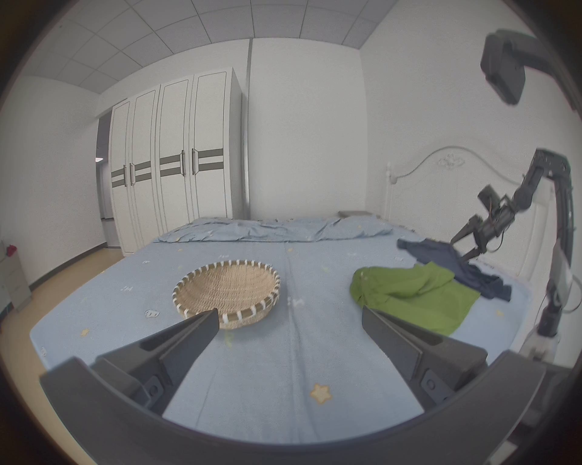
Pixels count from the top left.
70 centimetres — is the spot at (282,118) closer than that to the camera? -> No.
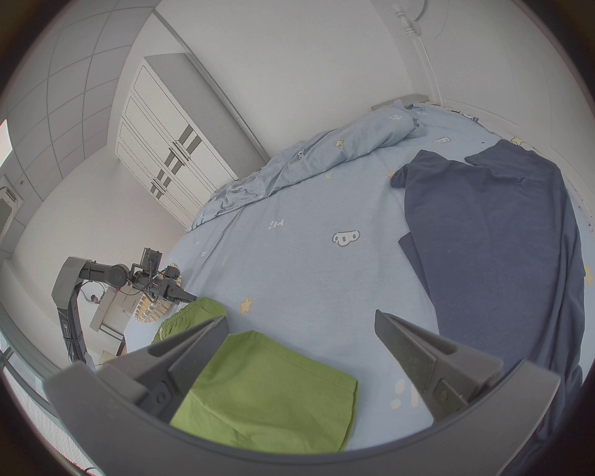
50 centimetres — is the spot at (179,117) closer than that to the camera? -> No.
